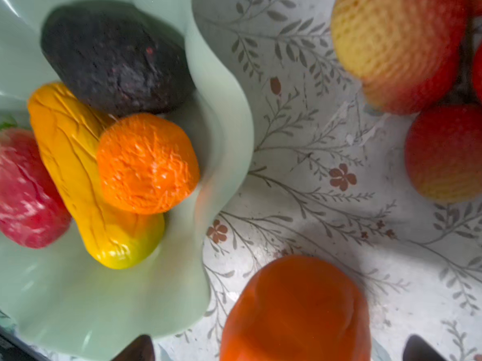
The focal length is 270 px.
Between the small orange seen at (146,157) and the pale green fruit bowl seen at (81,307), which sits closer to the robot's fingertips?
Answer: small orange
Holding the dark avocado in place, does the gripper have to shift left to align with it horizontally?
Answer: Yes.
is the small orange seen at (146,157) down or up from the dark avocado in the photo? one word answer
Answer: down
